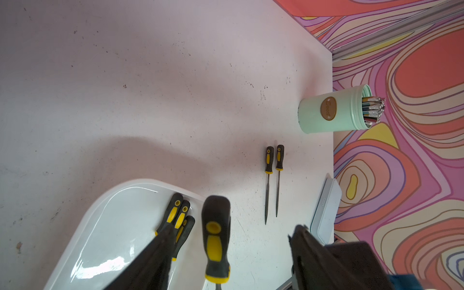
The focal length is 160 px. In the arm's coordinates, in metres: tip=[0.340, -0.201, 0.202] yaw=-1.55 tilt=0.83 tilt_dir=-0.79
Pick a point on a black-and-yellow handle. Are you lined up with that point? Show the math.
Black-and-yellow handle: pixel (269, 150)
Where the gripper would land if lowered straight down: (227, 230)
Gap right in the image ~ 0.246 m
Gap up in the image ~ 0.053 m
Image right, in the arm's axes = (cos(yaw), sin(yaw)) = (cos(-1.55), sin(-1.55)) = (0.021, -1.000)
Image up, in the arm's axes = (-sin(yaw), cos(yaw)) = (1.000, 0.021)
Move = gap right * image right + gap up * image up = 0.246 * (0.021, -1.000) + 0.053 * (1.000, 0.021) = (0.058, -0.245) m
Goal = tip + move = (0.340, -0.201) + (0.058, -0.245) = (0.398, -0.446) m
Distance to move = sqrt(0.058**2 + (-0.245)**2) = 0.252 m
Lined up (within 0.02 m)? 0.252 >= 0.02, so no
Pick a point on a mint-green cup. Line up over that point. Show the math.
Mint-green cup: pixel (331, 112)
Where the gripper would land if lowered straight down: (227, 230)
Gap right in the image ~ 0.393 m
Gap up in the image ~ 0.144 m
Image right, in the arm's axes = (cos(yaw), sin(yaw)) = (cos(-1.55), sin(-1.55)) = (0.021, -1.000)
Image up, in the arm's axes = (-sin(yaw), cos(yaw)) = (1.000, 0.021)
Move = gap right * image right + gap up * image up = 0.393 * (0.021, -1.000) + 0.144 * (1.000, 0.021) = (0.152, -0.390) m
Goal = tip + move = (0.340, -0.201) + (0.152, -0.390) = (0.492, -0.591) m
Distance to move = sqrt(0.152**2 + (-0.390)**2) = 0.419 m
Lined up to begin with (within 0.02 m)? 0.419 >= 0.02, so no
